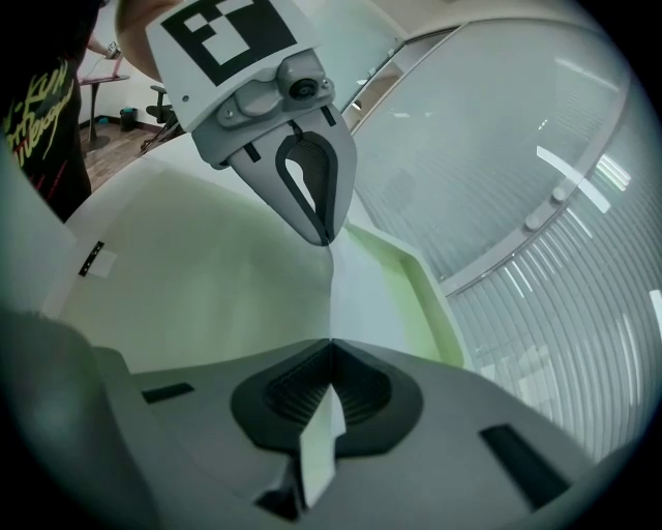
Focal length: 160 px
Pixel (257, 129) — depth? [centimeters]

8.0 cm

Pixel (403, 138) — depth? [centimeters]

57.4 cm

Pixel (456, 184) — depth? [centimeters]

37.5 cm

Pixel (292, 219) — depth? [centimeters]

12.5 cm

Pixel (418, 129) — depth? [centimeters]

51.9 cm

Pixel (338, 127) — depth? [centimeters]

10.4 cm

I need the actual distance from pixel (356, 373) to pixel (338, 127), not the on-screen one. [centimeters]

17.4 cm

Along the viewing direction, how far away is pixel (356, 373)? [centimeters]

7.7 cm

